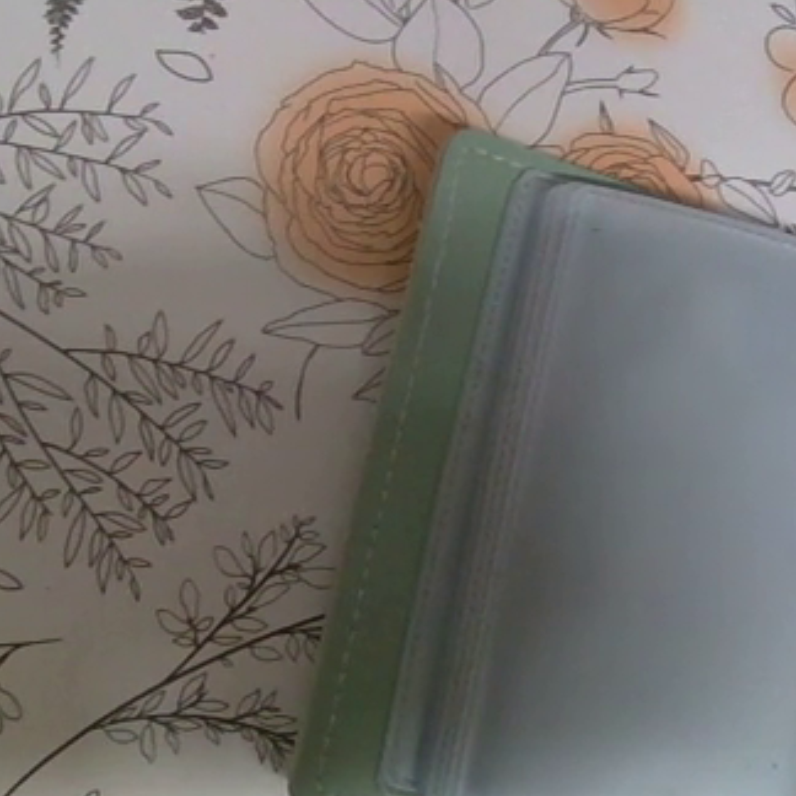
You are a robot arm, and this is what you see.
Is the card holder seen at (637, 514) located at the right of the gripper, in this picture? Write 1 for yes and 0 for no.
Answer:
1
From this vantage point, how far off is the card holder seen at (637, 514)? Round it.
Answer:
6 inches.
